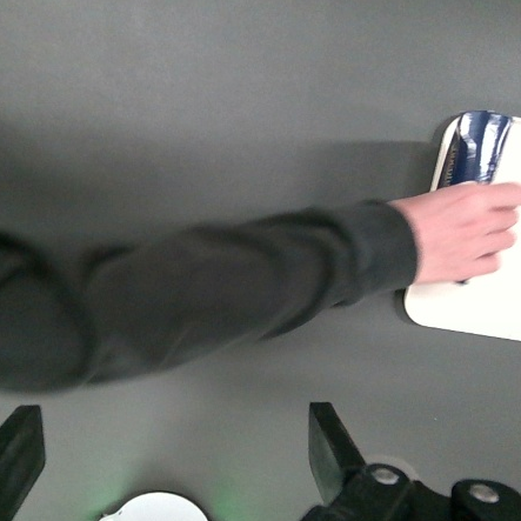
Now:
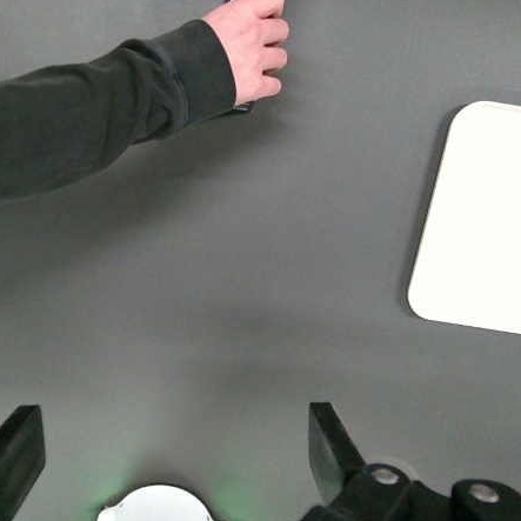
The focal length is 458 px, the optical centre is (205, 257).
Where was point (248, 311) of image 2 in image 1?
hidden
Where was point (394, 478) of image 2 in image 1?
on the gripper
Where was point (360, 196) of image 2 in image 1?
hidden
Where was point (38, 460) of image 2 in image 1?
on the gripper
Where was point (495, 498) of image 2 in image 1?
on the gripper
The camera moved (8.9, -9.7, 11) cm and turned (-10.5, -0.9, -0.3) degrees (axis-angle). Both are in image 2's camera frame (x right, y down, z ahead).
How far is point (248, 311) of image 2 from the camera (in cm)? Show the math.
Match in image 1: hidden, so can't triangulate
Depth by eye ≈ 59.1 cm
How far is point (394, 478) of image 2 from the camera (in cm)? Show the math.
Match in image 1: it moves with the camera, so can't triangulate
Depth by eye ≈ 10.1 cm
